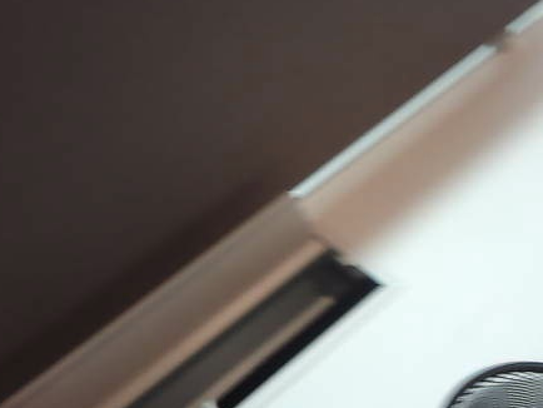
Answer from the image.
What distance is the surface at [88, 287] from the camera at in m?
Answer: around 0.46 m
What's the range from the camera to the surface at [259, 23] in m?
Answer: around 0.44 m
I want to know how far the surface at [458, 342] is from the camera. Give it in m.
Answer: around 0.40 m
Looking at this photo, what's the depth of the surface at [300, 177] in m?
Answer: around 0.54 m
